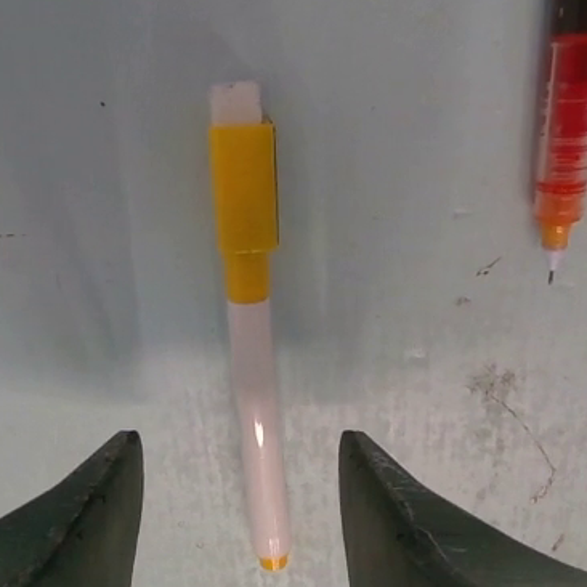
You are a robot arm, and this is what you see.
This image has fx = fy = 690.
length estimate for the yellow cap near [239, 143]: 3.5 cm
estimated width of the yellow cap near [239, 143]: 1.1 cm
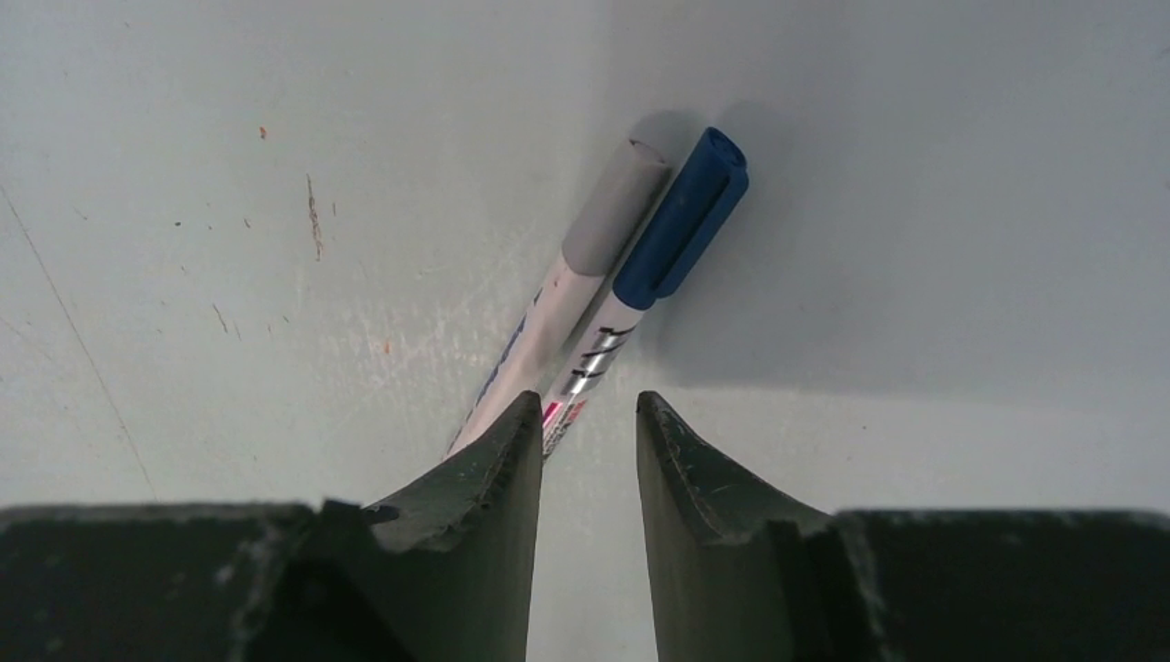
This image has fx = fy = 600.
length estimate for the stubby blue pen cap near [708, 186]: 4.1 cm
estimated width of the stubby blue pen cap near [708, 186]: 1.3 cm
